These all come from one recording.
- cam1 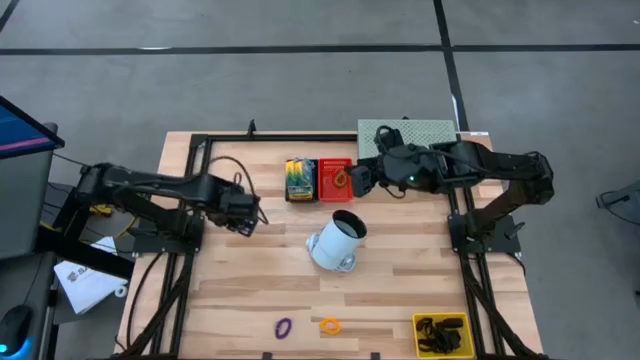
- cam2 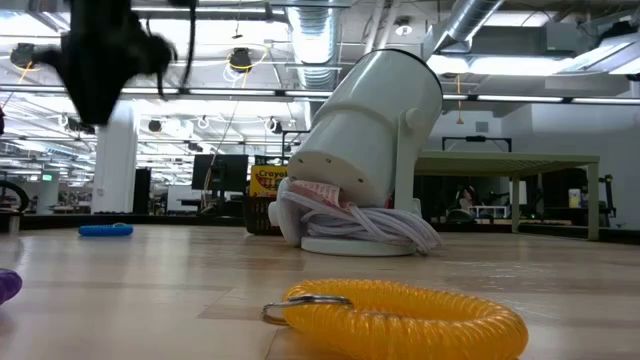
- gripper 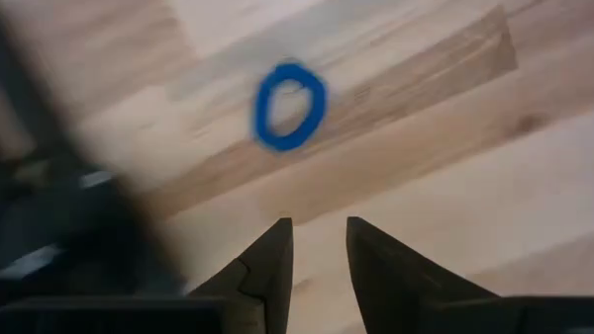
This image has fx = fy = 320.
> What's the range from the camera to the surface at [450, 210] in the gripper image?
Estimated at 8.9 in.
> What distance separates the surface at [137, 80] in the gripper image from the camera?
It's 8.4 in away.
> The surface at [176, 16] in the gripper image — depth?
Roughly 7.9 in from the viewpoint.
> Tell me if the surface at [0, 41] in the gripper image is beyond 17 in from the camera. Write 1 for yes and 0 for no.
0
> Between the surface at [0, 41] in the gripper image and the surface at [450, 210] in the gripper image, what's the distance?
~12.7 in
